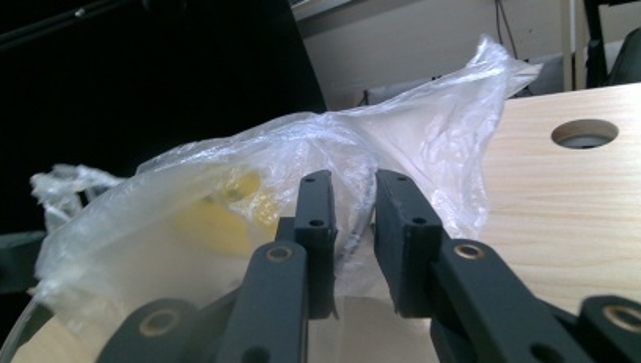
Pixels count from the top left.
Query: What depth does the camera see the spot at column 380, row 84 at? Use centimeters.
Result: That's 165.4 centimeters.
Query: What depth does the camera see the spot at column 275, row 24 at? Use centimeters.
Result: 133.8 centimeters from the camera.
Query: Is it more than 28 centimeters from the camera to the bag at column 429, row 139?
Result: No.
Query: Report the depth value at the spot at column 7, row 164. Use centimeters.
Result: Approximately 77.4 centimeters.
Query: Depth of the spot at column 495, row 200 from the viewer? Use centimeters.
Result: The spot at column 495, row 200 sits about 29.5 centimeters away.
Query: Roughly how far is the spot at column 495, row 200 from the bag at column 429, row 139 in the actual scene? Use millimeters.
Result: Close to 168 millimeters.
